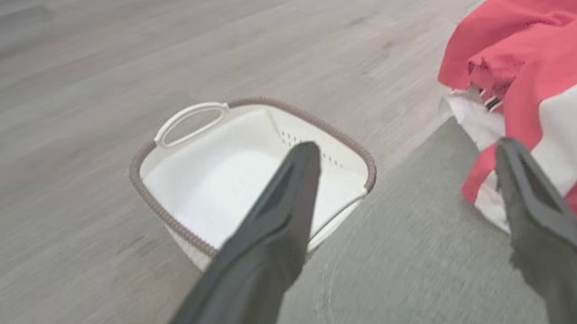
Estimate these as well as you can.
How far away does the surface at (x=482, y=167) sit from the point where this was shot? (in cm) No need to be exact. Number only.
23

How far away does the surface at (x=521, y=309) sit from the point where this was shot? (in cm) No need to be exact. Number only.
20

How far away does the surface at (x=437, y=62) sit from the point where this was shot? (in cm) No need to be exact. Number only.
106

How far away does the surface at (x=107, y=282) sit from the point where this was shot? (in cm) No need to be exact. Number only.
71

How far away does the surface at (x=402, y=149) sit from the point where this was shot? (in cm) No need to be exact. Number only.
83

